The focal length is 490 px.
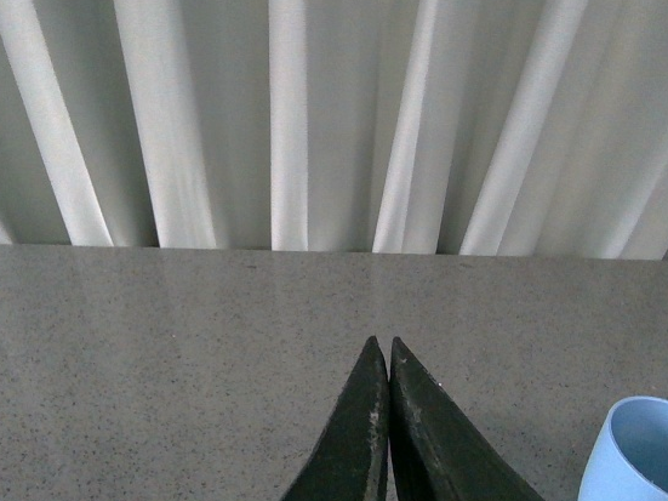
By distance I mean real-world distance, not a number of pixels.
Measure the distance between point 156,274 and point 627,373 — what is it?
540 mm

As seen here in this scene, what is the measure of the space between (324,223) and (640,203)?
0.404 m

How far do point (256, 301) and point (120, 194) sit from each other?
23.4 centimetres

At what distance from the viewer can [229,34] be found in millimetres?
528

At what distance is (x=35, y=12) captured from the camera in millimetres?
470

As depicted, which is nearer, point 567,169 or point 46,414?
point 46,414

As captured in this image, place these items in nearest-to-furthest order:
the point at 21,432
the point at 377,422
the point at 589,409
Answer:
the point at 377,422, the point at 21,432, the point at 589,409

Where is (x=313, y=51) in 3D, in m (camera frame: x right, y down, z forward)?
(-0.022, -0.207, 0.504)

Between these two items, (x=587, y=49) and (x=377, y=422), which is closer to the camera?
(x=377, y=422)

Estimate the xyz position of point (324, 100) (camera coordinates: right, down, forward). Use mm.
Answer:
(-11, -168, 541)

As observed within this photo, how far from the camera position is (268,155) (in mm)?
611

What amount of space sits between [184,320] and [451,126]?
0.372 meters

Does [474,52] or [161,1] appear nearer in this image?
[161,1]

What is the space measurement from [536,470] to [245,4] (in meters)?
0.525

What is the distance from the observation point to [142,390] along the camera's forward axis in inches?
17.57

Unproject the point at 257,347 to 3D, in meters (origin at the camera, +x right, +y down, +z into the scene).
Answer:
(-0.079, 0.100, 0.499)

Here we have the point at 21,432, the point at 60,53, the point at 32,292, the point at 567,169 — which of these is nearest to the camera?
the point at 21,432

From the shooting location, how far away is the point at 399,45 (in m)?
0.533

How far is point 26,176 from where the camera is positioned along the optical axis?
0.628 metres

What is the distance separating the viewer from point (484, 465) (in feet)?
0.214

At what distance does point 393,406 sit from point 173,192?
572mm

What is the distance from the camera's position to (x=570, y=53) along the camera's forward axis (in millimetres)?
504

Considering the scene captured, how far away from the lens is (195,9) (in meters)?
0.494
